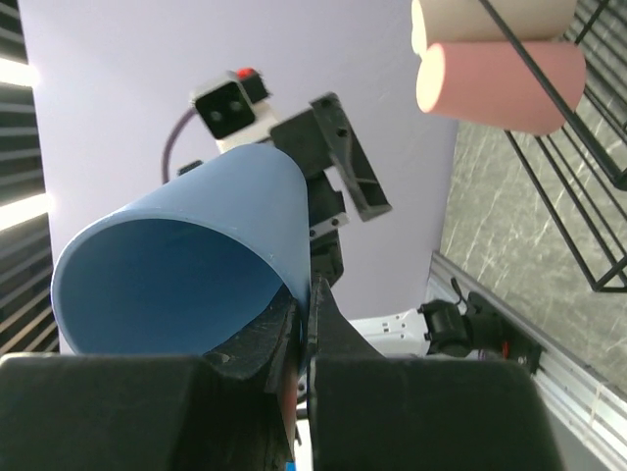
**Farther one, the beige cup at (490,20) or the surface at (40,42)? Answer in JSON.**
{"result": "surface at (40,42)"}

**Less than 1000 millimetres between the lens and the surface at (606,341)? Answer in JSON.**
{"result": true}

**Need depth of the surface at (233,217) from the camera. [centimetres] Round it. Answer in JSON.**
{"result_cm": 12}

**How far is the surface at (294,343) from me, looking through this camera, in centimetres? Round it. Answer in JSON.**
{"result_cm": 8}

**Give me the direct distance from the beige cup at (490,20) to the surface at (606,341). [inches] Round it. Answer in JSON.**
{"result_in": 16}

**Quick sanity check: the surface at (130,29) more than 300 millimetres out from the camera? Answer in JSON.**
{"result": true}

